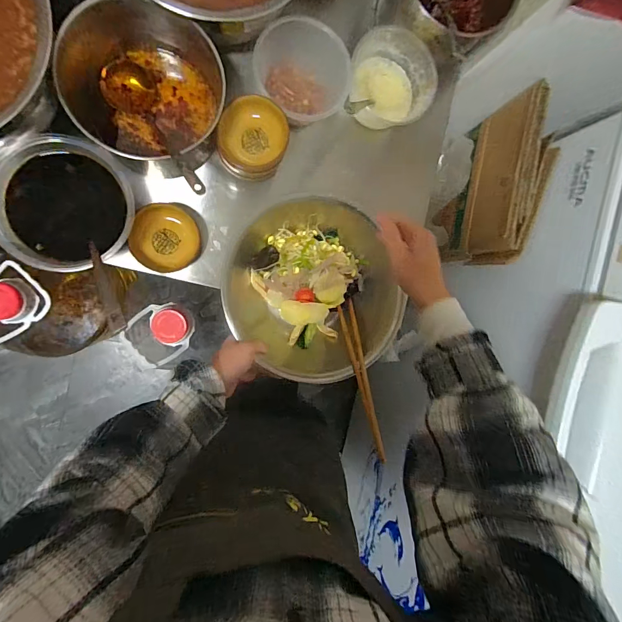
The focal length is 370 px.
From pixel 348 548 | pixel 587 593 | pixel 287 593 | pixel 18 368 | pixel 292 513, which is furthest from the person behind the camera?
pixel 18 368

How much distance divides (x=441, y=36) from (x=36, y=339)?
0.97m

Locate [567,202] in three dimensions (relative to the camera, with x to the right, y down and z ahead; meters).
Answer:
(0.430, -0.182, 0.613)

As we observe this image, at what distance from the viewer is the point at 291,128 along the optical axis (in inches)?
24.52

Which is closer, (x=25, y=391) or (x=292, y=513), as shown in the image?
(x=292, y=513)

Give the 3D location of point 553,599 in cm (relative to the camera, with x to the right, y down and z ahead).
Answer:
(17.5, 20.8, 26.4)

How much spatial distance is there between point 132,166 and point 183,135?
0.09m

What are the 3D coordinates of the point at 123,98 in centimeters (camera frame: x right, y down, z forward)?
(-27.8, -31.6, 54.4)

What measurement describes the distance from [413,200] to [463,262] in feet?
0.58

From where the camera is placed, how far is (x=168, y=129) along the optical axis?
57.0 centimetres

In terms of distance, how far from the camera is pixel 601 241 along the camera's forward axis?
551 mm

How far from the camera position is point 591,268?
55.5 cm

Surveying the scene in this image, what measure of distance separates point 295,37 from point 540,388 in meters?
0.70

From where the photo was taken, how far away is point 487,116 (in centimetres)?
75.8

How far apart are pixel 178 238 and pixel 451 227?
0.58m

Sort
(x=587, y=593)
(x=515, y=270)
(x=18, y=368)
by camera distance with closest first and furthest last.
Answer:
(x=587, y=593) → (x=515, y=270) → (x=18, y=368)

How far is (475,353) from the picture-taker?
38.1 cm

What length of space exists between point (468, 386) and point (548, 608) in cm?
17.7

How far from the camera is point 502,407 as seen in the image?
0.36 m

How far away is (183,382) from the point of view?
1.474ft

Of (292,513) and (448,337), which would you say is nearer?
(448,337)

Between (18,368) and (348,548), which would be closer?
(348,548)

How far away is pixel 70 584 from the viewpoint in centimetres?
20.5
